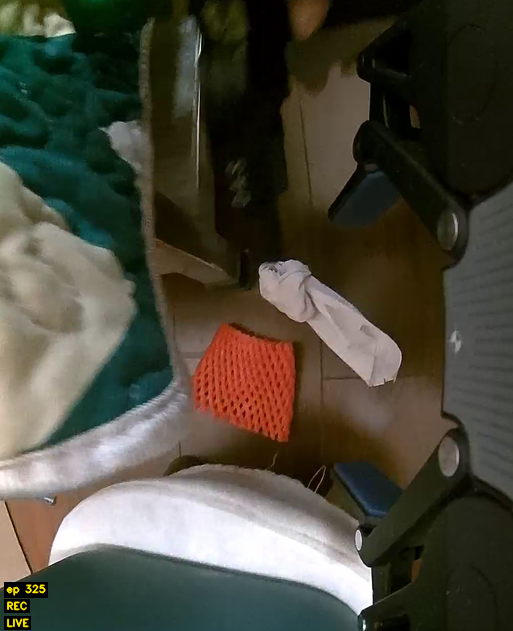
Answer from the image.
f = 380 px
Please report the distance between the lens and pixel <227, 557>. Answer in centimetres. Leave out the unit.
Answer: 17.2
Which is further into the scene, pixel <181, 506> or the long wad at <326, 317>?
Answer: long wad at <326, 317>
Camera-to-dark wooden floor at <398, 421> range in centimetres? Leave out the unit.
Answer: 32.1
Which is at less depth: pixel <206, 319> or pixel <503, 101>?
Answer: pixel <503, 101>
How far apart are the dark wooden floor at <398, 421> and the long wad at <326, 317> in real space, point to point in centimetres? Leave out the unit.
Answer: 11.2
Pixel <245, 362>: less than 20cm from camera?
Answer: no
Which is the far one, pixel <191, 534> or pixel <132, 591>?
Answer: pixel <191, 534>
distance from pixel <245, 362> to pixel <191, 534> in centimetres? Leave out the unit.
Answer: 18.4
